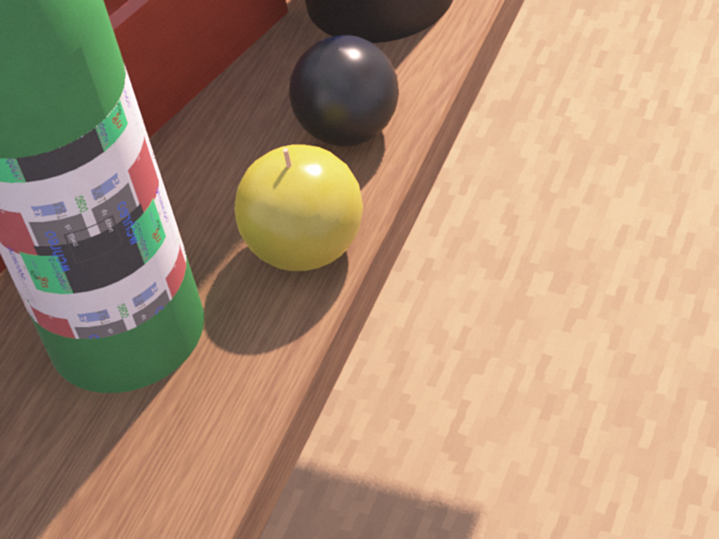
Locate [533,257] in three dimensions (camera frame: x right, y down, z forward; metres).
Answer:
(0.195, -0.014, 1.587)

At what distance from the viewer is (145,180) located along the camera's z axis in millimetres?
589

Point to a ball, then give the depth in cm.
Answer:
(343, 91), 70.2 cm

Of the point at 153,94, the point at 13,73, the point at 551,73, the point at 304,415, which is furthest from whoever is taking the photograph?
the point at 551,73

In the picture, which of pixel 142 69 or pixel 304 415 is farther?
pixel 142 69

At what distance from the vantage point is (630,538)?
133.5 cm

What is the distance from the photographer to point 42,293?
0.605 m

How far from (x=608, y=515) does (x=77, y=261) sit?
2.885 feet

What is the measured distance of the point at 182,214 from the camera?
0.725m

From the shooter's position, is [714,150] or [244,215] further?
[714,150]

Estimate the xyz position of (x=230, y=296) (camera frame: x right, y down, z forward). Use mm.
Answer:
(-62, 13, 683)

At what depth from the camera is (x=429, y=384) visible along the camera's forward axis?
1487 mm

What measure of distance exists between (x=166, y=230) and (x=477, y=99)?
3.934 ft

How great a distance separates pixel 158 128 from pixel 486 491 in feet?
2.376

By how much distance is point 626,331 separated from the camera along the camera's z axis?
1500 millimetres

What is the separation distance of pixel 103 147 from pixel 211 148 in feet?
0.662

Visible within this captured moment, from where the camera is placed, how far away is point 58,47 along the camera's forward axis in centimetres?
51.8

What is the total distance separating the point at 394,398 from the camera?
148.0 cm
